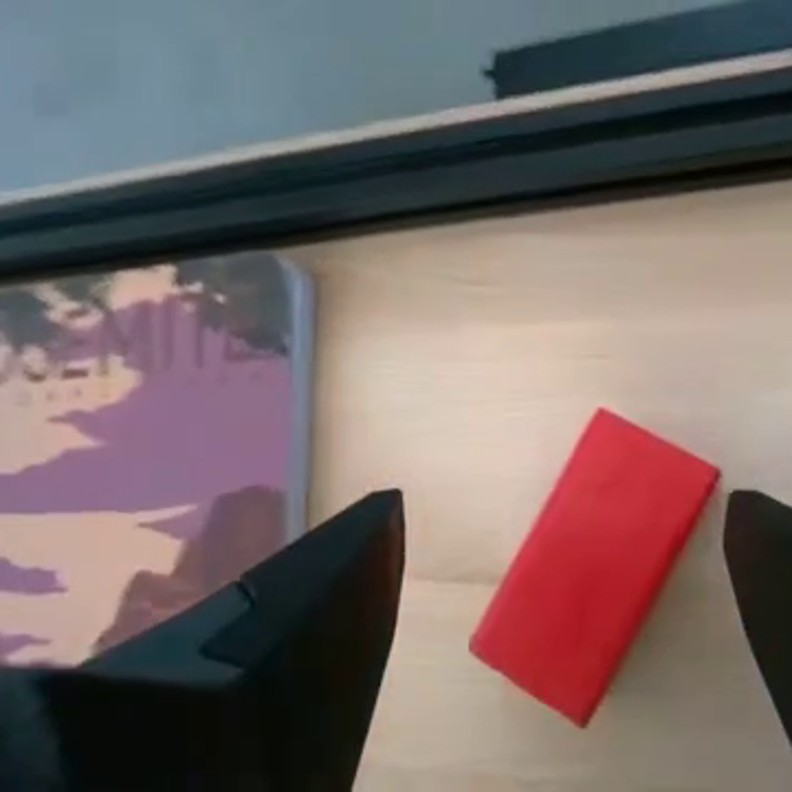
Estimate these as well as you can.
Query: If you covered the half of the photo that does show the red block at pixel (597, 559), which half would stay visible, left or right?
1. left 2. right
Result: 1.
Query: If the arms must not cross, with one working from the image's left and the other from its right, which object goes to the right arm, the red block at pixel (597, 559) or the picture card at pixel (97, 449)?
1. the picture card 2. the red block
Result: 2.
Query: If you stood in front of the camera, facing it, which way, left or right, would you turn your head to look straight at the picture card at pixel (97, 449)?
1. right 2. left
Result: 1.
